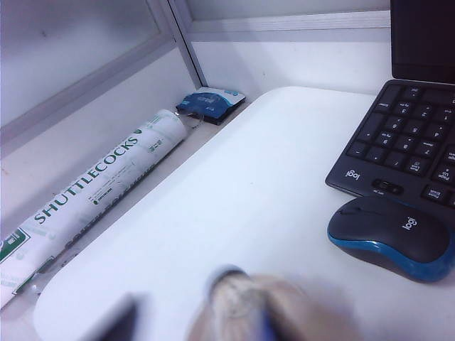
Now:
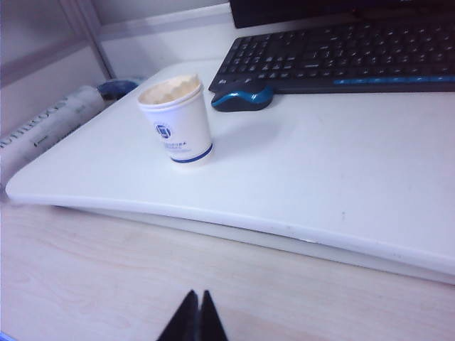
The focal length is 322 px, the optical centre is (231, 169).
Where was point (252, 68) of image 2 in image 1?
[415, 166]
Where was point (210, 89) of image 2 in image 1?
[328, 181]
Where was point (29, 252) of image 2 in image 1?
out of view
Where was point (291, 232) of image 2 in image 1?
out of view
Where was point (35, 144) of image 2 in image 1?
[95, 202]
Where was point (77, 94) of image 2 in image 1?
[154, 122]
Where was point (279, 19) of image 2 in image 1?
out of view
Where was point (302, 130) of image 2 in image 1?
out of view
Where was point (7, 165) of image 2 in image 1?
[59, 234]
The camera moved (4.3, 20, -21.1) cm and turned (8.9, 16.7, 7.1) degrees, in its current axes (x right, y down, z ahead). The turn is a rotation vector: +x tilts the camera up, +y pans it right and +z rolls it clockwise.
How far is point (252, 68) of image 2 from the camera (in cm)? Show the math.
In image 1: (415, 166)
Lens distortion: small
Without the rotation = (415, 166) rotated by (-8.9, -16.7, -7.1) degrees = (308, 199)
Shift in y = 199 − 68 = 131 px
Pixels from centre = 199 − 169 = 30 px
Depth = (focal length × move down − pixels from centre × move ahead) / shift = (322 × 20 − 30 × (-21.1)) / 131 = (6440 − (-633)) / 131 = 7073 / 131 = 54.0 cm
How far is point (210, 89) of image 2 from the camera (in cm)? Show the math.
In image 1: (328, 181)
Lens distortion: small
Without the rotation = (328, 181) rotated by (-8.9, -16.7, -7.1) degrees = (236, 224)
Shift in y = 224 − 89 = 135 px
Pixels from centre = 224 − 169 = 55 px
Depth = (focal length × move down − pixels from centre × move ahead) / shift = (322 × 20 − 55 × (-21.1)) / 135 = (6440 − (-1160.5)) / 135 = 7600.5 / 135 = 56.3 cm
